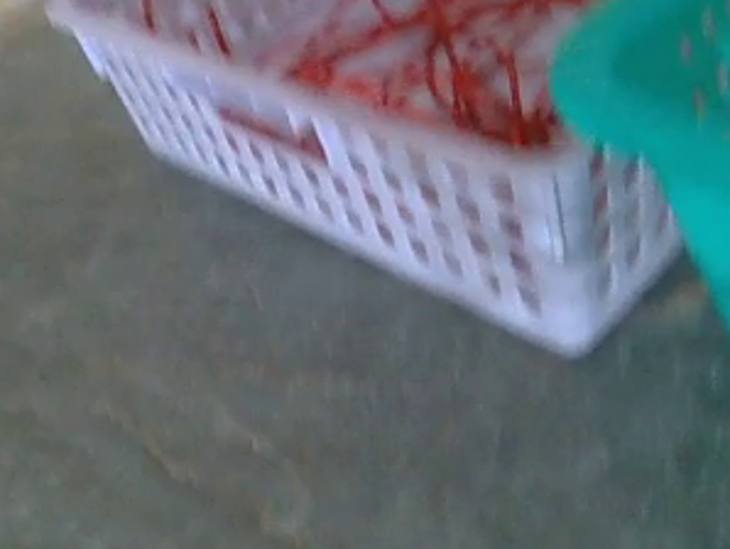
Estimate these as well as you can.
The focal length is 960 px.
> Which one's nearer, the point at (420, 501) or the point at (380, 349)? Answer in a sentence.
In the comparison between the point at (420, 501) and the point at (380, 349), the closer to the camera is the point at (420, 501).
> which is deeper the point at (618, 113) or the point at (616, 383)
Answer in a sentence.
Of the two, the point at (618, 113) and the point at (616, 383), the farther is the point at (616, 383).
> Determine the distance from the point at (380, 349) to the point at (616, 383). Answer in a sentence.
A string stretched from the point at (380, 349) to the point at (616, 383) would measure 7.6 centimeters.
